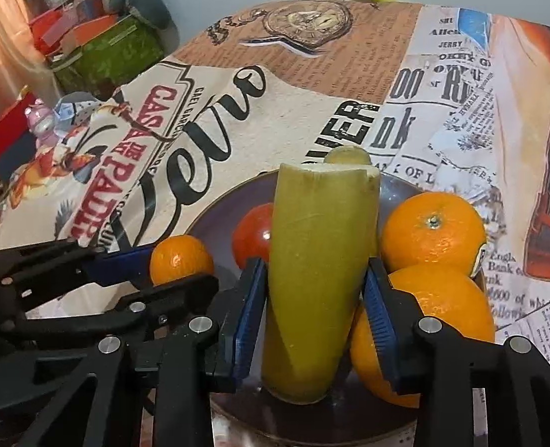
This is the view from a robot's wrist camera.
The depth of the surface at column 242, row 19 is 15.5in.
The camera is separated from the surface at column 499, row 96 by 8.9in.
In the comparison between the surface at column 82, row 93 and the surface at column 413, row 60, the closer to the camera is the surface at column 413, row 60.
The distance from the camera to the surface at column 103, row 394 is 2.1in.
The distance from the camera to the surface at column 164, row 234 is 9.5in.
